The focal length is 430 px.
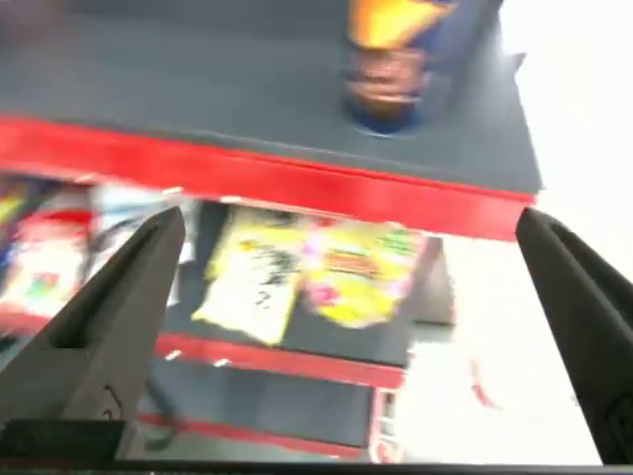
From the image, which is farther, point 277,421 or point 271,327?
point 277,421

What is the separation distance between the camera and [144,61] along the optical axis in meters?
0.353

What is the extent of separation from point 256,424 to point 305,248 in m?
0.562

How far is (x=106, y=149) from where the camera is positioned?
30.8 centimetres

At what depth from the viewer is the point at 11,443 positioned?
5.9 cm

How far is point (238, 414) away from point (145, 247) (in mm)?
971

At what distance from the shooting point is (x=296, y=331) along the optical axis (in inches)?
26.26

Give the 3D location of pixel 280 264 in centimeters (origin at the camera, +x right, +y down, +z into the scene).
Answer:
(-6.0, 4.5, 70.1)

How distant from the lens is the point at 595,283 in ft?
0.313

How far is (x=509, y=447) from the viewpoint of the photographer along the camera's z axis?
3.416 ft

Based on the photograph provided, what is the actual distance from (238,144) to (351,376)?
1.556 feet

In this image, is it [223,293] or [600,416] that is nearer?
[600,416]

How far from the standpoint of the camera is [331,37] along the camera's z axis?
39.7 centimetres

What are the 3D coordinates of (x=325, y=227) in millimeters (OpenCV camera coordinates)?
(11, -13, 581)

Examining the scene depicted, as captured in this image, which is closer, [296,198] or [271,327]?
[296,198]

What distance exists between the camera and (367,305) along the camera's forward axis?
0.633 metres

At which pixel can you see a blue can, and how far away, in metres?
(396, 66), 0.274 metres

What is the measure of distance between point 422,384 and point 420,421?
9.5cm
